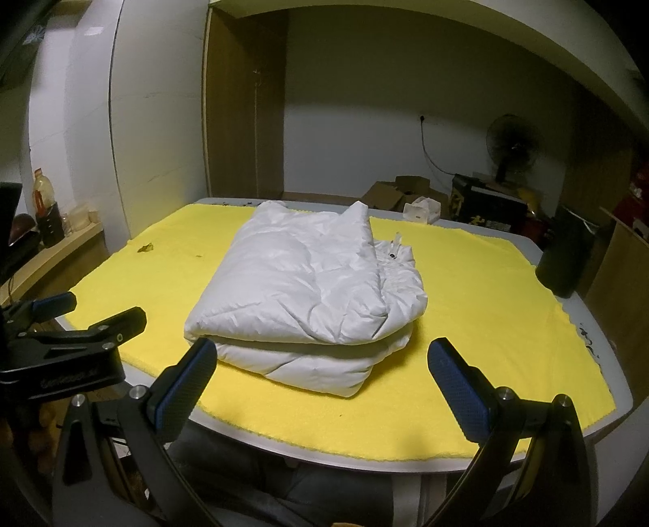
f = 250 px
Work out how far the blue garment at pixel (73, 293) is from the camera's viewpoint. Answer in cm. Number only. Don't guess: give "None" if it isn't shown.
None
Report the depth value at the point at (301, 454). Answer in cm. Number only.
25.6
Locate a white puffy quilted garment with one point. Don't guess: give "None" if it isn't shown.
(308, 292)
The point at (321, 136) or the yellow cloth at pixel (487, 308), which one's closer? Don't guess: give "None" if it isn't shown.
yellow cloth at pixel (487, 308)
